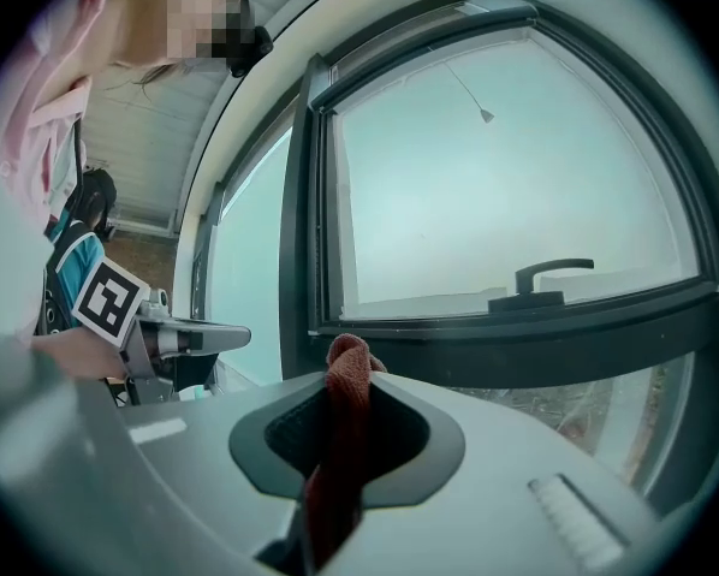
(1) how much further is the spot at pixel (225, 269) than the dark red cloth near (345, 398) from the cam
Roughly is fine.
Solution: 109 cm
(2) The spot at pixel (262, 219) and the spot at pixel (186, 256): which one is nearer to the camera?
Solution: the spot at pixel (262, 219)
(3) camera to the spot at pixel (330, 309) distance pls
Roughly is fine.
Solution: 43 cm
(4) How far off is the spot at pixel (262, 219) from the dark red cloth near (345, 398)? Roughly is fine.
Solution: 96 cm
(5) From the camera, how far is the spot at pixel (468, 308)? Roughly is fine.
Solution: 30 cm
(6) What's the camera depth reading for the spot at pixel (263, 130)? Roughly is fine.
Solution: 106 cm
(7) Quick one: depth of the spot at pixel (237, 164)? Roughly is fine.
Solution: 134 cm
(8) Distance from the spot at pixel (186, 256) to the spot at pixel (468, 308)? Roughly is fine.
Solution: 311 cm
